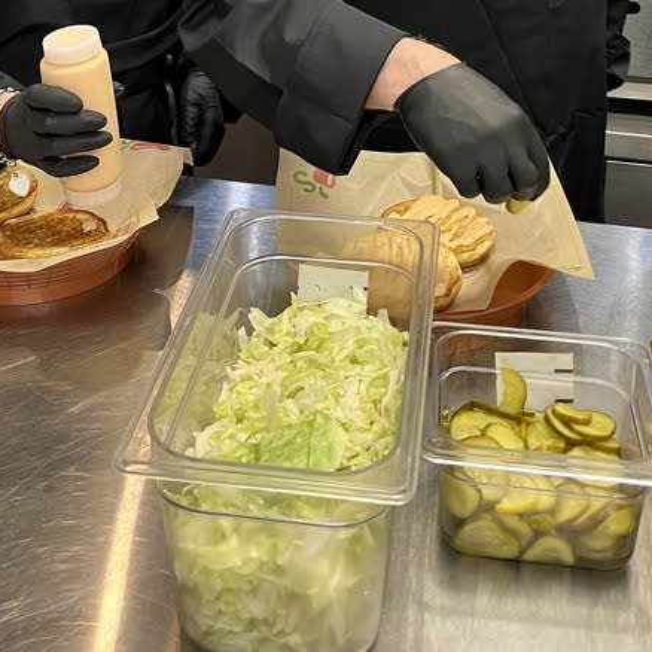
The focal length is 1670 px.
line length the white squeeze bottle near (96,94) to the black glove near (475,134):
0.38 metres.
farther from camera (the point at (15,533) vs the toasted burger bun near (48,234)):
The toasted burger bun near (48,234).
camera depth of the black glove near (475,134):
1.42 metres.
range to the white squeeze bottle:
1.58 metres.
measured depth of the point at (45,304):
1.62 metres.
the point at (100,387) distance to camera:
1.50 metres.
